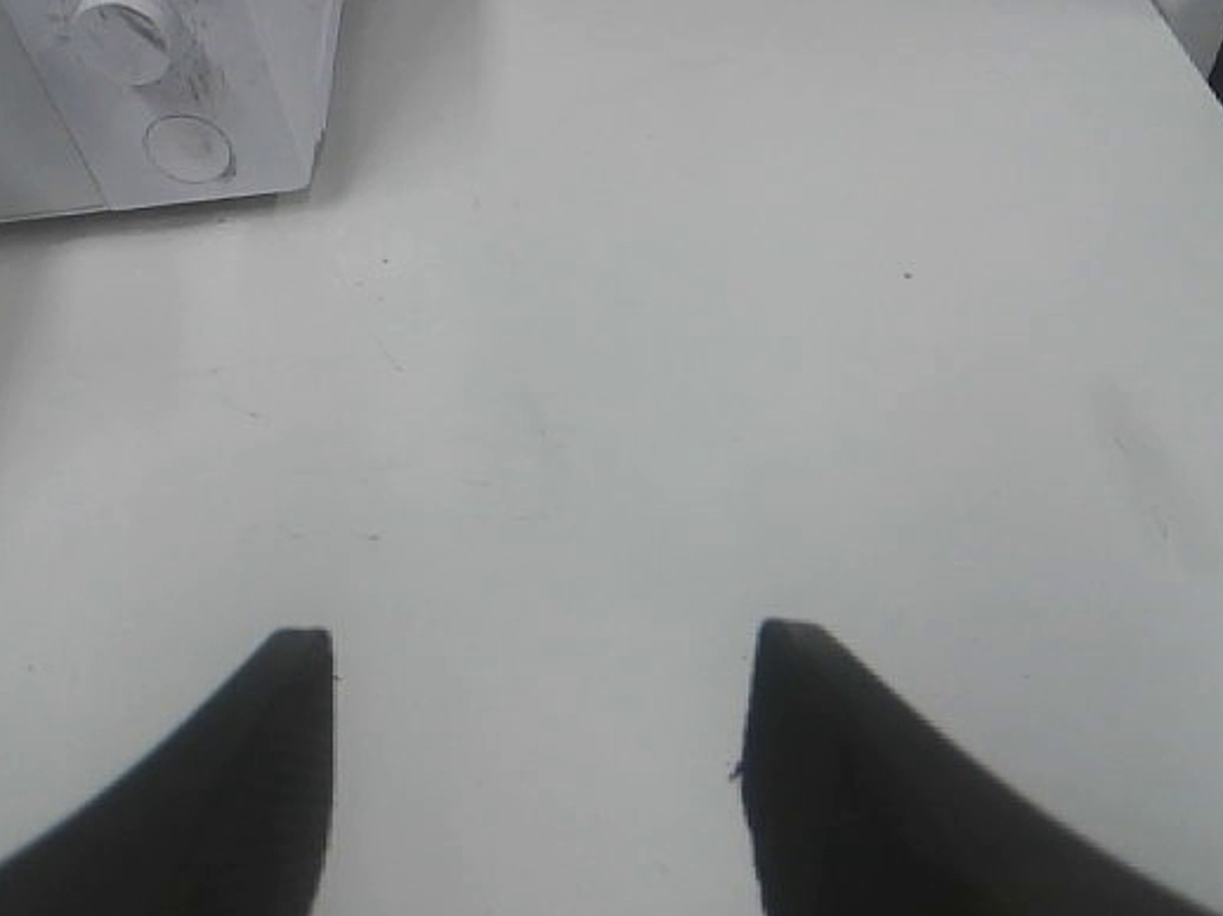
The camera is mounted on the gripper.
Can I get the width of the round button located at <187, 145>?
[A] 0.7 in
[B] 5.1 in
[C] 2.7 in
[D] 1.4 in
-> [D]
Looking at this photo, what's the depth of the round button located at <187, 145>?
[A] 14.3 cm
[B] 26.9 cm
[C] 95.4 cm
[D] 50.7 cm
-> [D]
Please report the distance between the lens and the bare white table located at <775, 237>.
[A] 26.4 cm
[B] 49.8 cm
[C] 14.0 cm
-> [B]
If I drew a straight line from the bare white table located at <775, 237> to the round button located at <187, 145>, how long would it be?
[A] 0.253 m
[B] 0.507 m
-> [A]
